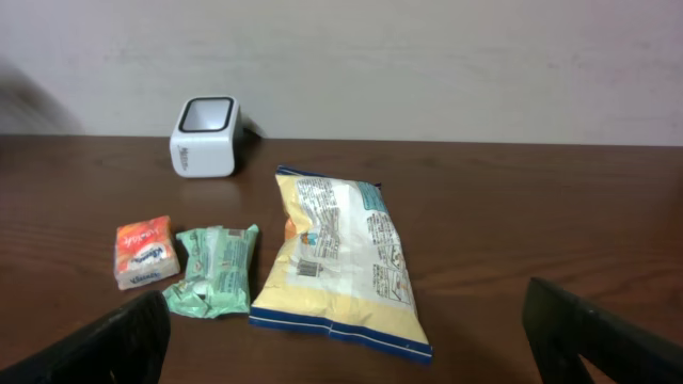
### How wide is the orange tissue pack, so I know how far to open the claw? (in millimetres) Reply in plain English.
The orange tissue pack has a width of 53 mm.

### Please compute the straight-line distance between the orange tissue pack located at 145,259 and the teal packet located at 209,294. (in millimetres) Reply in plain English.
The segment joining the orange tissue pack located at 145,259 and the teal packet located at 209,294 has a length of 86 mm.

